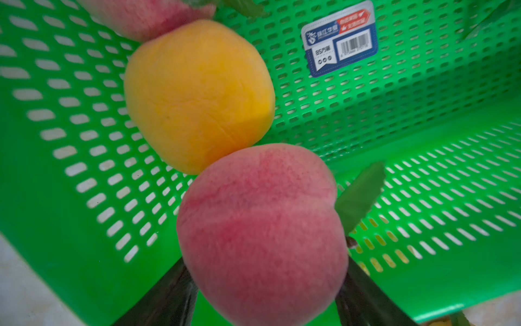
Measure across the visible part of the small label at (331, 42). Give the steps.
True size ≈ 5.3 cm
Endpoints: (306, 53), (375, 25)
Apparent size = √((375 - 306)² + (53 - 25)²) = 74 px
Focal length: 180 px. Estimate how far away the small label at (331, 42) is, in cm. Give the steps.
Distance = focal length × true size / apparent size = 180 × 5.3 / 74 = 12.9 cm
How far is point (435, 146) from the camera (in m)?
0.158
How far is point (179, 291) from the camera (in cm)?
8.3
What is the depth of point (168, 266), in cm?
11.0
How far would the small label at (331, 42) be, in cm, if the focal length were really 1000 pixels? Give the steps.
Distance = focal length × true size / apparent size = 1000 × 5.3 / 74 = 71.6 cm
